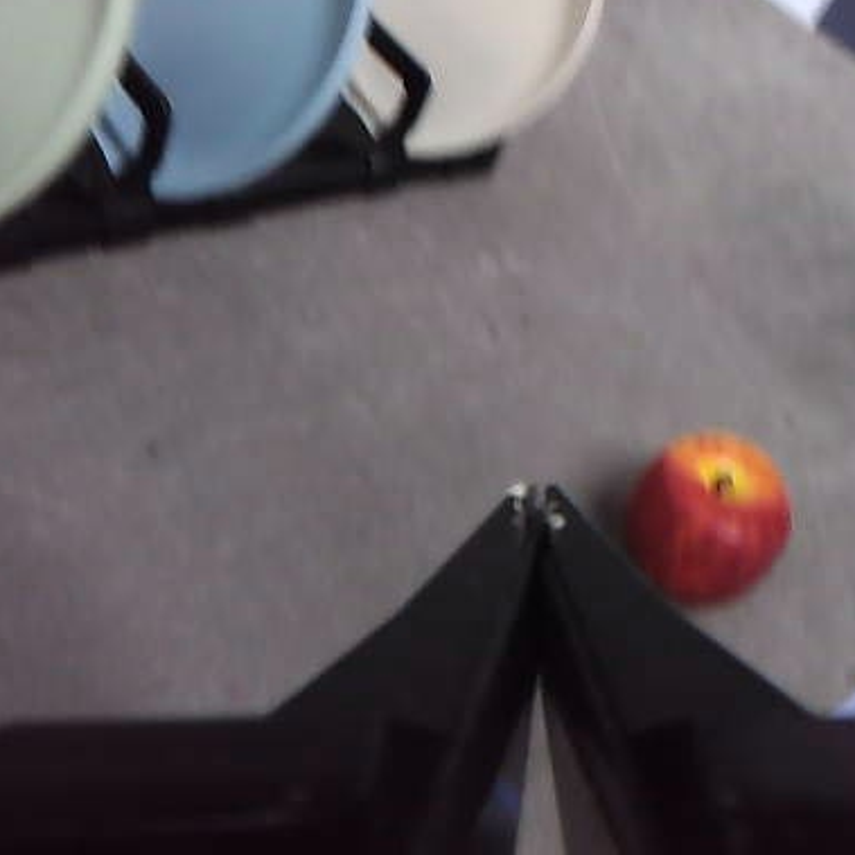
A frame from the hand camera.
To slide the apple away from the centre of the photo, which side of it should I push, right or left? Left.
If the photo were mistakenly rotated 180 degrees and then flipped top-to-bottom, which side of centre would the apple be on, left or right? Left.
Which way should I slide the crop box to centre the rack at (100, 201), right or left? Left.
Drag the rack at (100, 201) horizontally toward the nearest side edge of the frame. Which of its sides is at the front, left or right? Left.
